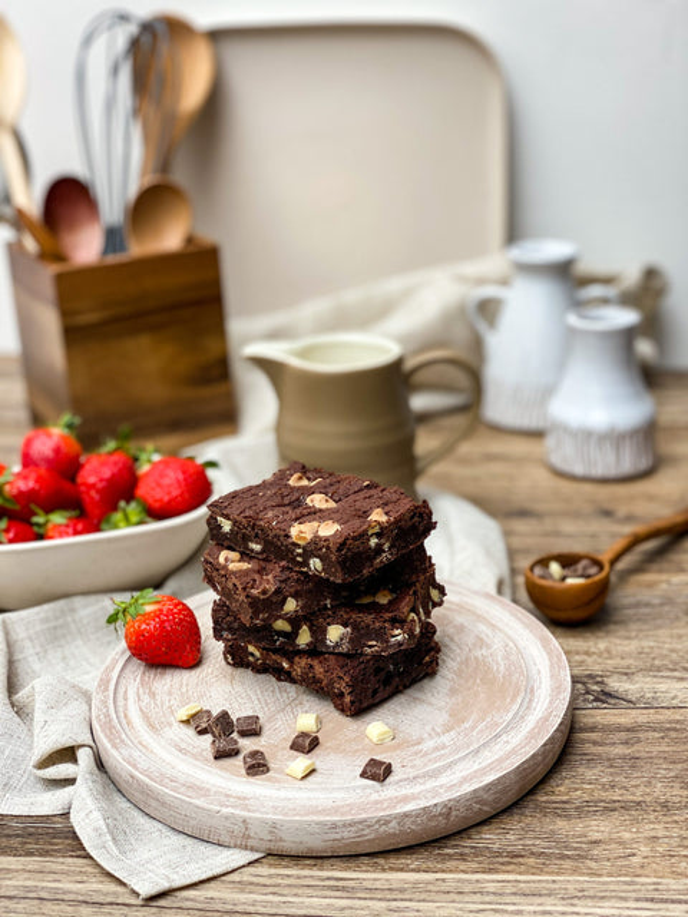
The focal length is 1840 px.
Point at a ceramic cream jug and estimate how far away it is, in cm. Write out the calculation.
Position in the image: (354, 404)
Edge pixels: (242, 353), (463, 436)
Span in the image = √((463 - 242)² + (436 - 353)²) = 236 px
Physical span ≈ 12.4 cm
Distance = focal length · physical span / span in the image = 1840 · 12.4 / 236 = 96.7 cm
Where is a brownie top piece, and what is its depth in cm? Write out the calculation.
Position in the image: (320, 522)
Edge pixels: (211, 516), (432, 527)
Span in the image = √((432 - 211)² + (527 - 516)²) = 221 px
Physical span ≈ 9.8 cm
Distance = focal length · physical span / span in the image = 1840 · 9.8 / 221 = 81.6 cm
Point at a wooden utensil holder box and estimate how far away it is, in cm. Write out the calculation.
Position in the image: (128, 344)
Edge pixels: (16, 301), (231, 384)
Span in the image = √((231 - 16)² + (384 - 301)²) = 230 px
Physical span ≈ 13.7 cm
Distance = focal length · physical span / span in the image = 1840 · 13.7 / 230 = 109.6 cm
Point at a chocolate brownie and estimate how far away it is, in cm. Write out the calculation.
Position in the image: (313, 592)
Edge pixels: (207, 581), (442, 589)
Span in the image = √((442 - 207)² + (589 - 581)²) = 235 px
Physical span ≈ 10.4 cm
Distance = focal length · physical span / span in the image = 1840 · 10.4 / 235 = 81.4 cm
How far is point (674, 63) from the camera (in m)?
1.19
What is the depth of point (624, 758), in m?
0.81
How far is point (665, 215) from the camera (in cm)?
123.3
